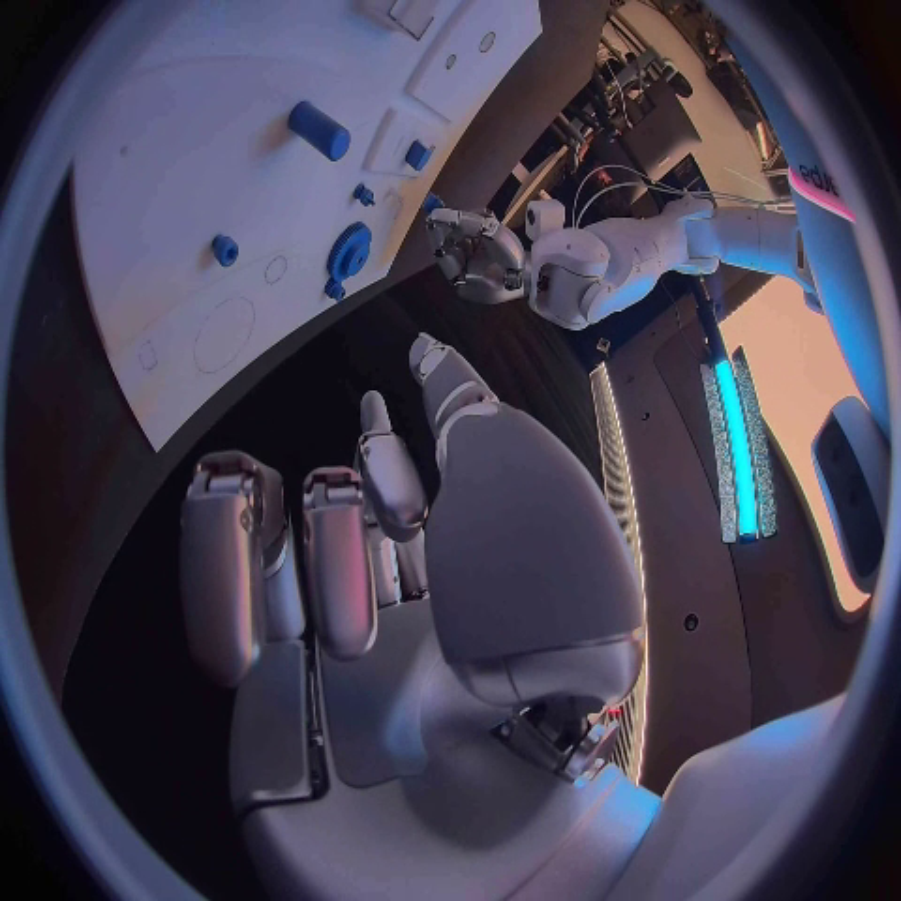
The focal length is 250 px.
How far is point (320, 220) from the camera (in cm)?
17.5
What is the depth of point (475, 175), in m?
0.378
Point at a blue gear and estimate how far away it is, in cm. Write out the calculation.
Pixel: (348, 254)
Endpoints: (325, 291), (367, 226)
Size in the image = sqrt((367 - 325)^2 + (291 - 226)^2) = 77 px
Actual size ≈ 7.7 cm
Distance from the camera = focal length * actual size / size in the image = 250 * 7.7 / 77 = 25.0 cm
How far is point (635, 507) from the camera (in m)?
1.318
